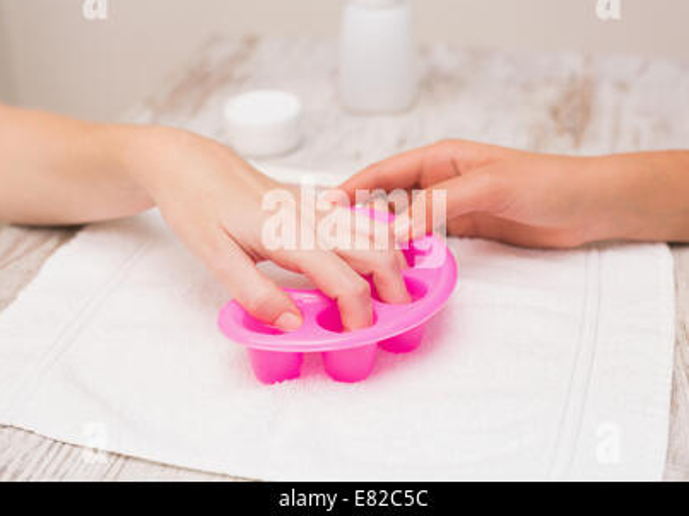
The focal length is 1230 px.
Estimate depth: the pink silicone finger bowl at pixel x=330, y=330. (in cm) No need to be exact. Spell it out.
Sixty-six centimetres

What's the camera depth reading for the point at x=510, y=301? (in cm) No need to be exact. Spell it out.
Seventy-one centimetres

quick q: the point at x=342, y=222 under 45 centimetres from the cam?
No

